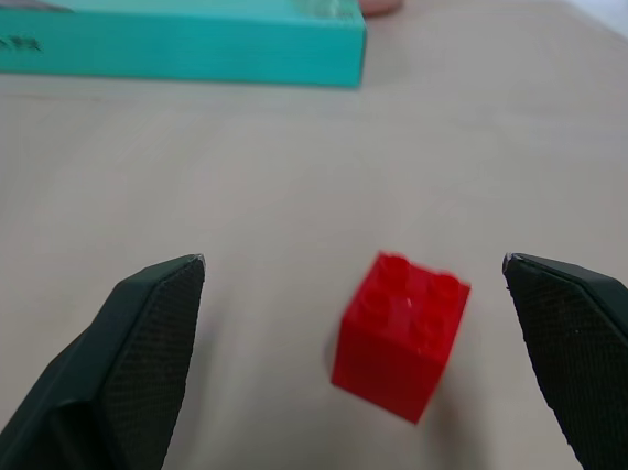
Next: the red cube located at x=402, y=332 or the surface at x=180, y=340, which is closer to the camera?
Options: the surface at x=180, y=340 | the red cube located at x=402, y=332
the surface at x=180, y=340
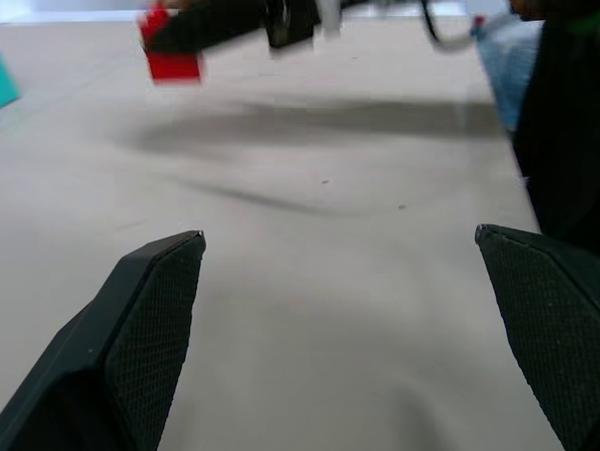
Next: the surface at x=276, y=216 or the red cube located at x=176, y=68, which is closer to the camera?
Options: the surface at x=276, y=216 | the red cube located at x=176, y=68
the surface at x=276, y=216
